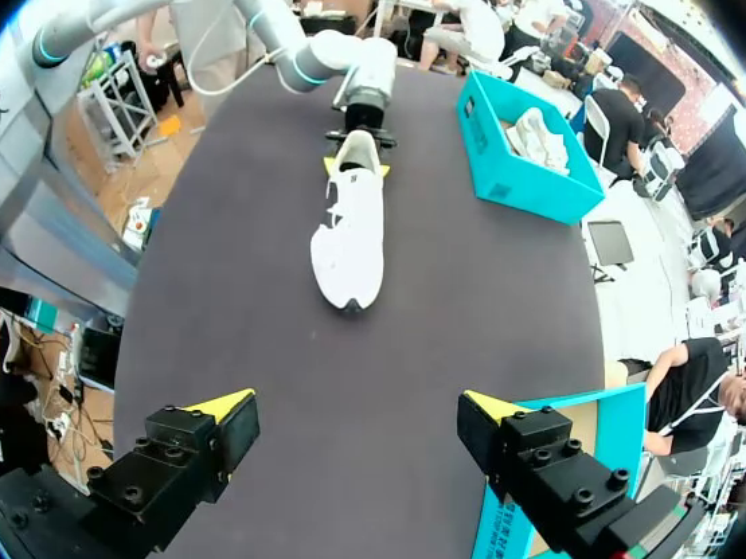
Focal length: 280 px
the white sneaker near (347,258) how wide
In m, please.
0.088

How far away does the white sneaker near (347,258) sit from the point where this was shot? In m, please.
0.382

